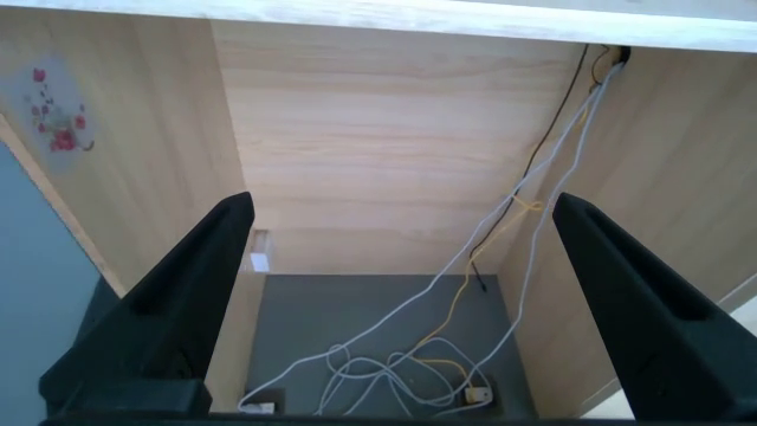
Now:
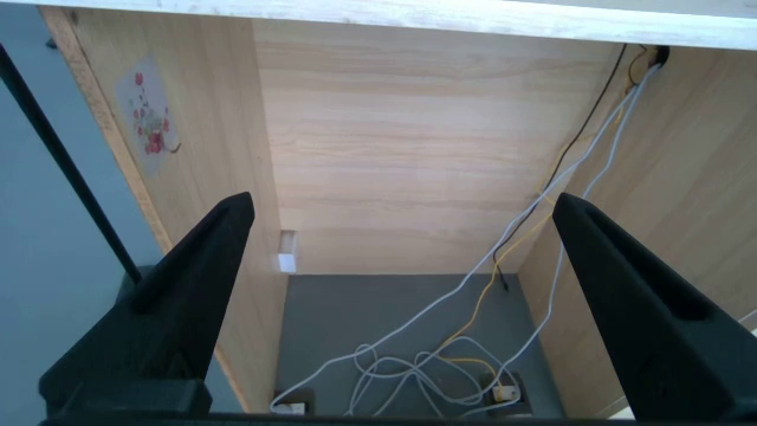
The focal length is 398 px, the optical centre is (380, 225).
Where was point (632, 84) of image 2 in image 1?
[595, 83]
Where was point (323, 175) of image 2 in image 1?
[293, 174]
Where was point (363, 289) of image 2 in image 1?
[339, 289]
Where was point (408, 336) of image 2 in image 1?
[382, 336]
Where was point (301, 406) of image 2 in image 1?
[270, 406]
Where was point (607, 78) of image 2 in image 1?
[572, 78]
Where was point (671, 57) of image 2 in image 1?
[632, 56]
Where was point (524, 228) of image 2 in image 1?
[499, 229]
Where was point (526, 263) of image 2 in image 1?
[505, 264]
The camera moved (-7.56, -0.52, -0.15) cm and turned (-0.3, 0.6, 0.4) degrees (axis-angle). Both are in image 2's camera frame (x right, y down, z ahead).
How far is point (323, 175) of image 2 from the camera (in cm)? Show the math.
Match in image 1: (293, 174)
Lens distortion: small
Without the rotation = (293, 174) rotated by (0.3, -0.6, -0.4) degrees = (288, 172)
Shift in x = 288 - 323 = -35 px
Pixels from centre = 288 - 380 = -92 px
Depth = (focal length · move right - pixels from centre · move ahead) / shift = (398 · (-7.56) - (-92) · (-0.15)) / (-35) = (-3008.88 - 13.8) / (-35) = -3022.68 / (-35) = 86.4 cm
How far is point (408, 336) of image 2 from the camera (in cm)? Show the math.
Match in image 1: (382, 336)
Lens distortion: small
Without the rotation = (382, 336) rotated by (0.3, -0.6, -0.4) degrees = (379, 334)
Shift in x = 379 - 408 = -29 px
Pixels from centre = 379 - 380 = -1 px
Depth = (focal length · move right - pixels from centre · move ahead) / shift = (398 · (-7.56) - (-1) · (-0.15)) / (-29) = (-3008.88 - 0.15) / (-29) = -3009.03 / (-29) = 103.8 cm
